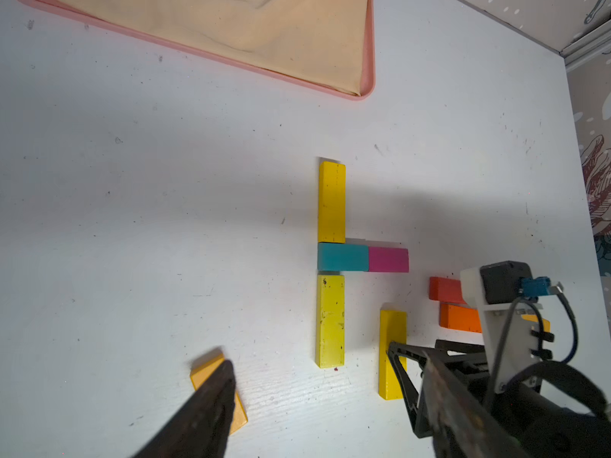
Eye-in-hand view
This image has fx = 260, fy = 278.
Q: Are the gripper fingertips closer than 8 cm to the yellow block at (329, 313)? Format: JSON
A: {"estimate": false}
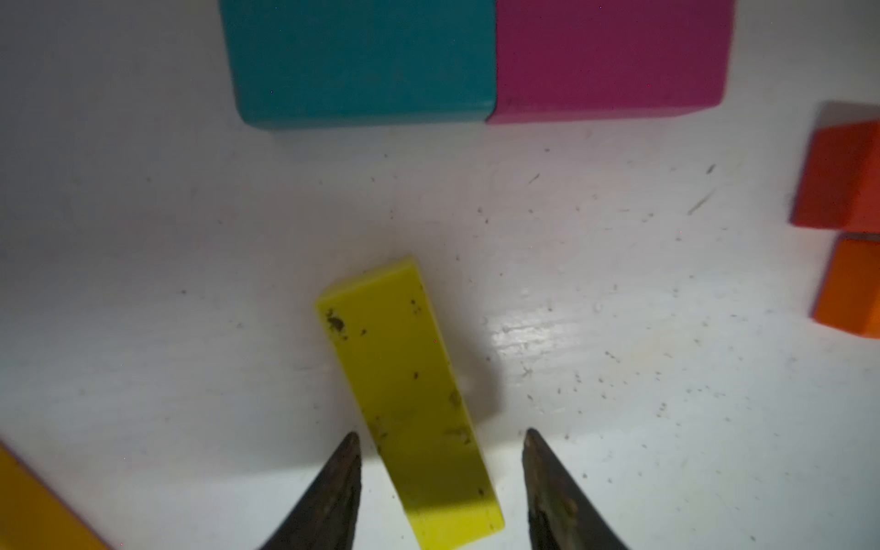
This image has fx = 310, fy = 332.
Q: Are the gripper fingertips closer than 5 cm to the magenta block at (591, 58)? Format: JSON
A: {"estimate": false}
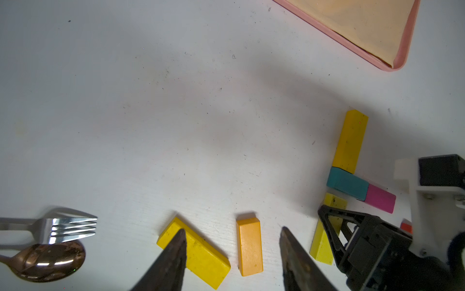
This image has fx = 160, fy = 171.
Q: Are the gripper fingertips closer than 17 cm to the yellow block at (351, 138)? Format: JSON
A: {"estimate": false}
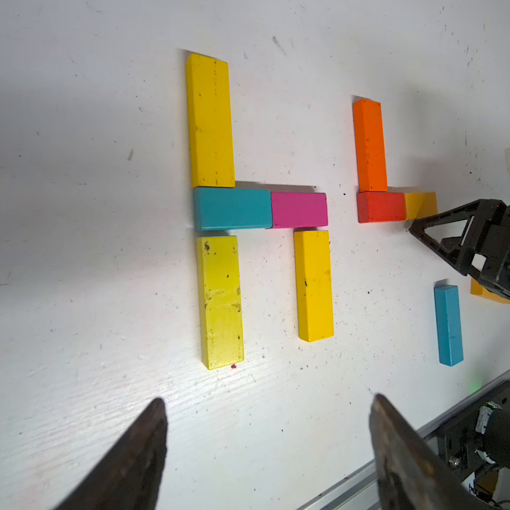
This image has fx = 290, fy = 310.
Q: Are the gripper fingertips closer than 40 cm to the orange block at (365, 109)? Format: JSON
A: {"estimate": true}
